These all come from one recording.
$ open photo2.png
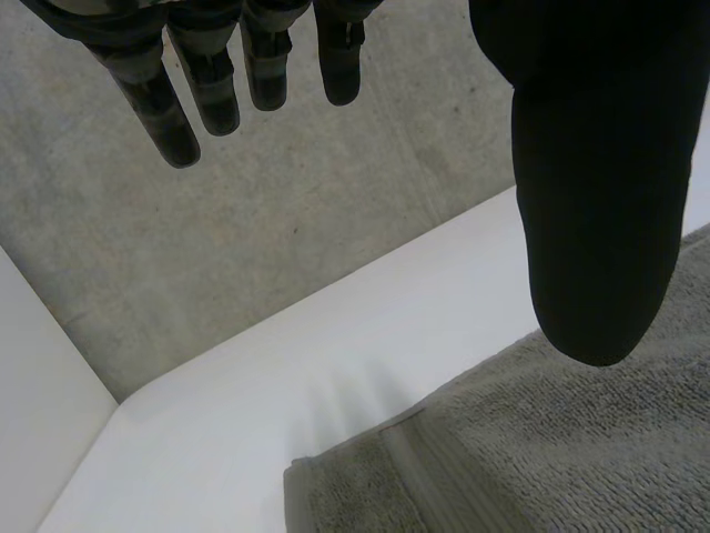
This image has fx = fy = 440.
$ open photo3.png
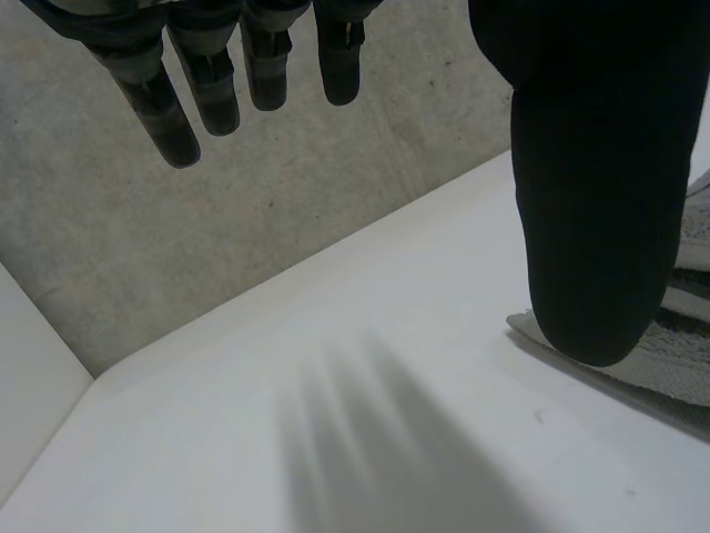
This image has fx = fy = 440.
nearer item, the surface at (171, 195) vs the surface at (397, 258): surface at (397, 258)
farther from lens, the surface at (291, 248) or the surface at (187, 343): surface at (291, 248)
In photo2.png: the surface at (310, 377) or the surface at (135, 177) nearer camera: surface at (310, 377)
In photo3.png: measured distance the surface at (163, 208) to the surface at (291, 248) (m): 0.192
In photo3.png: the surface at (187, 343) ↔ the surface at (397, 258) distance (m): 0.303
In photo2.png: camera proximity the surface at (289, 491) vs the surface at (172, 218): surface at (289, 491)
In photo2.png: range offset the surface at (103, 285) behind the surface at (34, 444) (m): 0.167
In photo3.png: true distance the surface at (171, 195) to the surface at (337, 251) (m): 0.250
